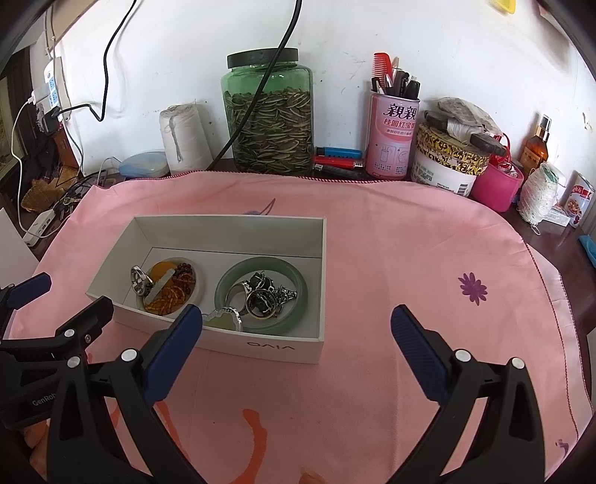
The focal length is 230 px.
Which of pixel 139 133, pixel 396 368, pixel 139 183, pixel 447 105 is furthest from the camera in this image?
pixel 139 133

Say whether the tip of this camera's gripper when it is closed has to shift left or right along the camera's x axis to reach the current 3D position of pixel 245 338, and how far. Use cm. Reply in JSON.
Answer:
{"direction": "left", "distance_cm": 2.8}

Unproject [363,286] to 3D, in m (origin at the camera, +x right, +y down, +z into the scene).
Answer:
(0.054, 0.034, 0.177)

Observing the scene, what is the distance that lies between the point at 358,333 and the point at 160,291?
15.1 centimetres

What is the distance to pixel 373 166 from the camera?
281mm

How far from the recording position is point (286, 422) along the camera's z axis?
11.0 cm

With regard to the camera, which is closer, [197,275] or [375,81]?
[197,275]

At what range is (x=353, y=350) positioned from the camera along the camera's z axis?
14.1 cm

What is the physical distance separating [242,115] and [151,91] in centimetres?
22.5

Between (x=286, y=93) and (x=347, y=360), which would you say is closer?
(x=347, y=360)

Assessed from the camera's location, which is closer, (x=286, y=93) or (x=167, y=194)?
(x=286, y=93)

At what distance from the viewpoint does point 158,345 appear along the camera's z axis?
2.72 inches

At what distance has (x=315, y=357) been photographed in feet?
0.413

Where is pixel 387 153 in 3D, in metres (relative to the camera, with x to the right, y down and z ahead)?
(0.116, -0.114, 0.257)

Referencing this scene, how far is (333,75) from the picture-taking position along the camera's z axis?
247 millimetres

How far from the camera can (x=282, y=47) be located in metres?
0.163

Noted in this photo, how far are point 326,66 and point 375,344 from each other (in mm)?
323

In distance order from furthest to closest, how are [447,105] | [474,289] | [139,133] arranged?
[139,133]
[447,105]
[474,289]

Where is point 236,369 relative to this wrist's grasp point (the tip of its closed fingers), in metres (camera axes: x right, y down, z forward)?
(-0.042, 0.049, 0.006)

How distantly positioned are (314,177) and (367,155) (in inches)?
3.12

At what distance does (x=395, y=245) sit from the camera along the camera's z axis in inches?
8.07

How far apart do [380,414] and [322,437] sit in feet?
0.128

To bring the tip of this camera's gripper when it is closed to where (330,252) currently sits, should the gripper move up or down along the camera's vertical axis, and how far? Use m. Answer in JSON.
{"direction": "up", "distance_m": 0.029}

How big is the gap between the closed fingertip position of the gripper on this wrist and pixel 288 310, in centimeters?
3.8

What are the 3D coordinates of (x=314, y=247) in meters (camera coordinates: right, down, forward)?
(0.015, 0.003, 0.189)

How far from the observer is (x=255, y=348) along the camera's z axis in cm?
12.1

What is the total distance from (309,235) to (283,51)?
197mm
